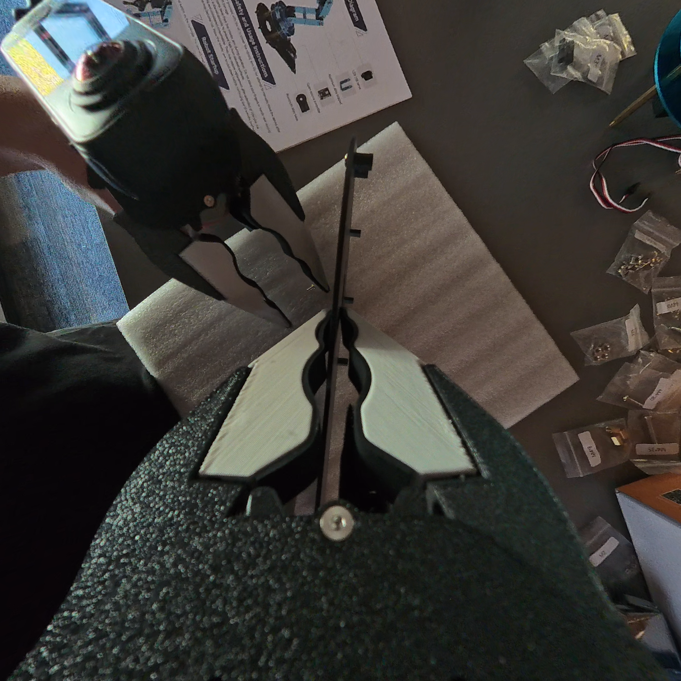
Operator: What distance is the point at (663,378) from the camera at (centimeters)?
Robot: 24.3 centimeters
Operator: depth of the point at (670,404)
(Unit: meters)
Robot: 0.246 meters
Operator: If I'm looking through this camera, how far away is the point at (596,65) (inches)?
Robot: 9.7 inches
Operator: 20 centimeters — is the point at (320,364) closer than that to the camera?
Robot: yes
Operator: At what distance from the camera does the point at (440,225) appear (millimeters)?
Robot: 256 millimeters
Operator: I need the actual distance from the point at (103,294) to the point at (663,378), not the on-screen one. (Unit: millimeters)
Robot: 1818 millimeters
